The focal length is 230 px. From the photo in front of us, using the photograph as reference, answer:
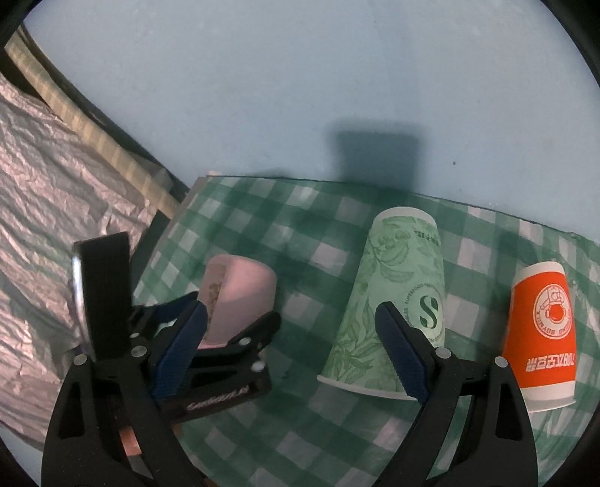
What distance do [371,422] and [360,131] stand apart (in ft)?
0.85

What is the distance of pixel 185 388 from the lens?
9.1 centimetres

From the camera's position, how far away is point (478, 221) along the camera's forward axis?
180 millimetres

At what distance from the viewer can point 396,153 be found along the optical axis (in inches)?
7.73

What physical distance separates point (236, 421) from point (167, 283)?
0.707 ft

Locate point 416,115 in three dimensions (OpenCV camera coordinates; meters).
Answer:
(0.103, -0.105, 0.149)

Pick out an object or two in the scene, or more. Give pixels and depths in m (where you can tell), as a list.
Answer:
- cloth (285, 231): 0.265 m
- green paper cup (398, 299)
- orange paper cup (540, 333)
- pale blue wall (300, 93): 0.181 m

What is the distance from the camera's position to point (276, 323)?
17.3 cm

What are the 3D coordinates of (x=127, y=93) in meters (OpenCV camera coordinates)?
(-0.263, -0.242, 0.242)

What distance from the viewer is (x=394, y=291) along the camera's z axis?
124 mm

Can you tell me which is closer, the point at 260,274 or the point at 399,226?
the point at 399,226

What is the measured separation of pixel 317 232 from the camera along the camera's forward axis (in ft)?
0.81

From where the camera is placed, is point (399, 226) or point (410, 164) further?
point (410, 164)

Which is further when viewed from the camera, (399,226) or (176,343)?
(399,226)

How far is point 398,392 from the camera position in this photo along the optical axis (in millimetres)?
87

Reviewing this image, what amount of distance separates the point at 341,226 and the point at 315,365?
14.2 centimetres

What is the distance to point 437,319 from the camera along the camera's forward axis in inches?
4.38

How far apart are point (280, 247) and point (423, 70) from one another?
22.2 cm
